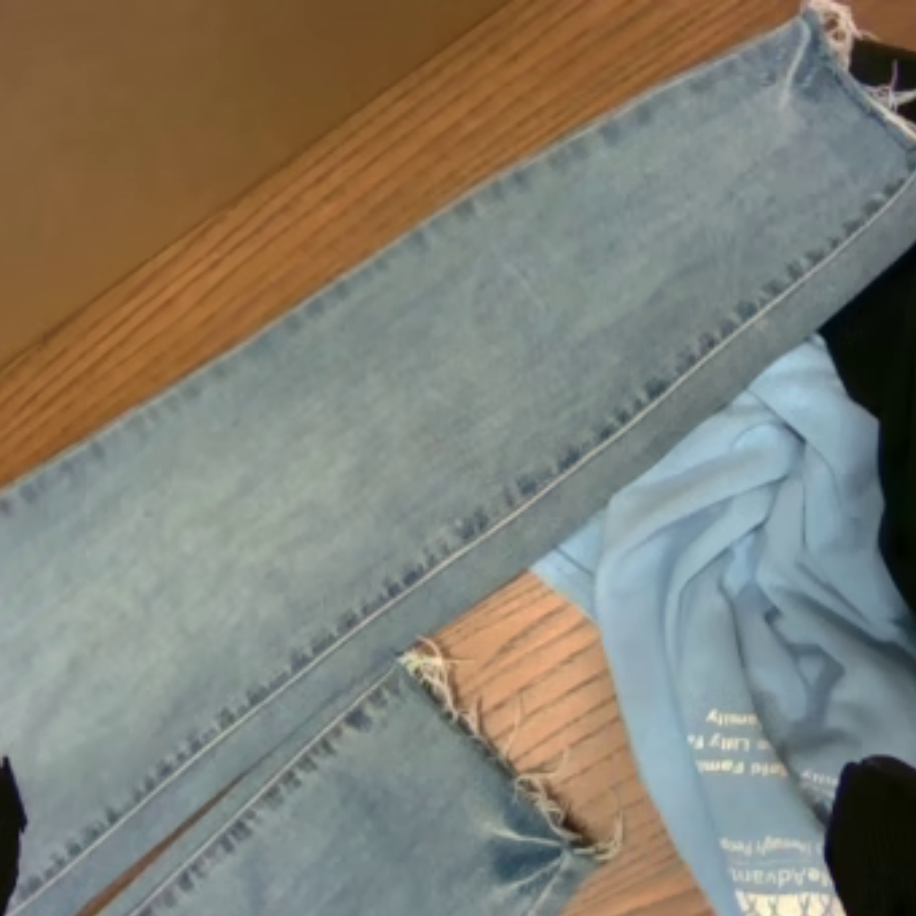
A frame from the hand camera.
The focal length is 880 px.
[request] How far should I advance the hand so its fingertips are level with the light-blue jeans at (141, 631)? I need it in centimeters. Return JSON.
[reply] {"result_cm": 29.3}
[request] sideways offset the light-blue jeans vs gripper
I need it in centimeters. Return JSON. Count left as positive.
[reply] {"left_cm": 14.3}
